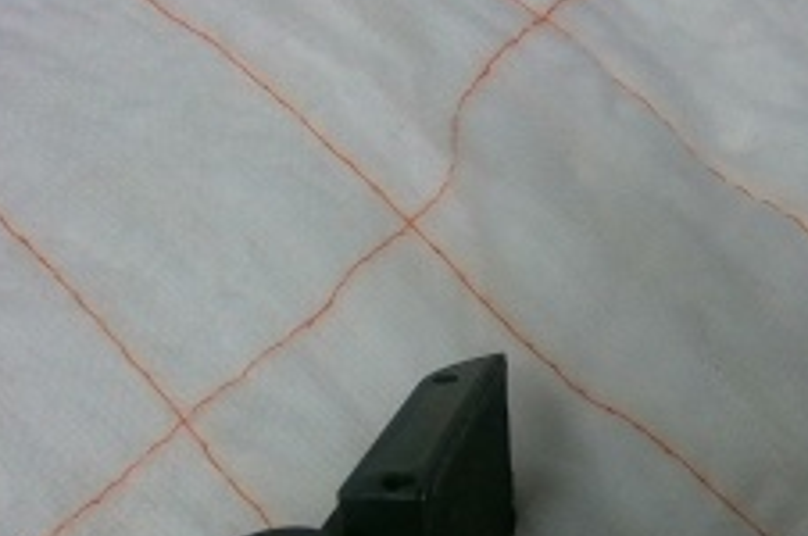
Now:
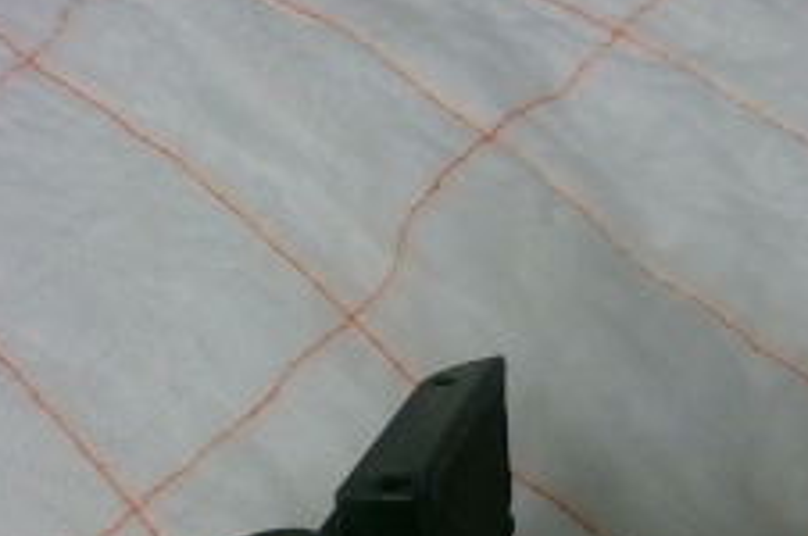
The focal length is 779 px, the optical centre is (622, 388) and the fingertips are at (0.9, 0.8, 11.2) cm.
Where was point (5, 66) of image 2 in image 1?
out of view
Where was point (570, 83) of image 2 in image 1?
out of view
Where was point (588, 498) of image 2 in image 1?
[667, 418]
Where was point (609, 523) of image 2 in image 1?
[691, 445]
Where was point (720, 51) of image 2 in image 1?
out of view
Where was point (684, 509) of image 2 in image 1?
[772, 431]
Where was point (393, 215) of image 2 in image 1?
[445, 106]
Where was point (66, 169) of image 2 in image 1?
[100, 55]
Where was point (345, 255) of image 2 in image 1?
[401, 154]
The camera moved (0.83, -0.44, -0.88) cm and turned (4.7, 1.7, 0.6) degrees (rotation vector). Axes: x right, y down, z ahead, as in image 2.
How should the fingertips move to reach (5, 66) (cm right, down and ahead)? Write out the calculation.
Match in image 1: out of view, so can't triangulate
Depth by eye ≈ 16.1 cm
Right of the camera ≈ -12.9 cm
Down from the camera ≈ -6.7 cm
Offset = (right, down, depth) − fingertips = (-12.9, -6.7, 16.1) − (0.9, 0.8, 11.2) = (-13.8, -7.5, 4.9) cm
If I closed now, would that point be between the fingertips? no
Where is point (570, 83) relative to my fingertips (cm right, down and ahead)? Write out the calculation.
Match in image 1: out of view, so can't triangulate
Depth by eye ≈ 16.2 cm
Right of the camera = (x − centre x) × depth ÷ focal length = (570 − 622) × 16.2 ÷ 779 = -1.1 cm
Down from the camera = (y − centre y) × depth ÷ focal length = (83 − 388) × 16.2 ÷ 779 = -6.3 cm
Offset = (right, down, depth) − fingertips = (-1.1, -6.3, 16.2) − (0.9, 0.8, 11.2) = (-2.0, -7.1, 5.0) cm
If I closed now, would that point be between the fingertips? no
